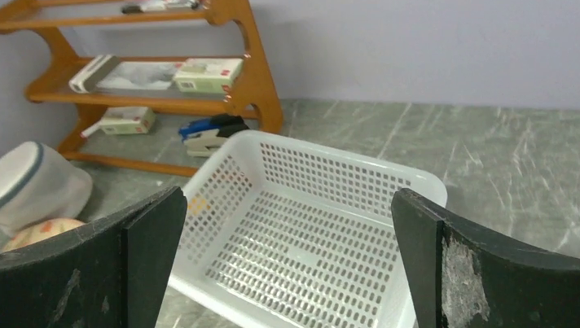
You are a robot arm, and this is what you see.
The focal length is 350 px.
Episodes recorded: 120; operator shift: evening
[request] If I'm looking through this camera, how far away is point (241, 212)? No need to be exact.
[reply] Roughly 596 mm.
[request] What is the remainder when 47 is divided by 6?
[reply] 5
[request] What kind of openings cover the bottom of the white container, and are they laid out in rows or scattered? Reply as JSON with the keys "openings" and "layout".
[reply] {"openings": "small slots", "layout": "rows"}
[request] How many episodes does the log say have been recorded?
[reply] The log says 120 episodes have been recorded.
[request] Is point (19, 98) farther from the camera than the basket seen at (300, 243), or is it the other way around?
[reply] Point (19, 98).
[request] Is the camera closer to point (77, 280) than to point (283, 17)? Yes or no?
[reply] Yes.
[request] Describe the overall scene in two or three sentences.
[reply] A white plastic basket sits on a grey speckled surface between two dark gripper fingers. Behind it on the left is a brown wooden shelf unit holding boxes and other items, with a rounded white object near the left edge. A plain pale wall fills the background.
[request] Can you tell me whether point (150, 115) or point (63, 299) is closer to the camera?
[reply] Point (63, 299).
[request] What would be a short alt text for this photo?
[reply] Gripper above an empty white basket
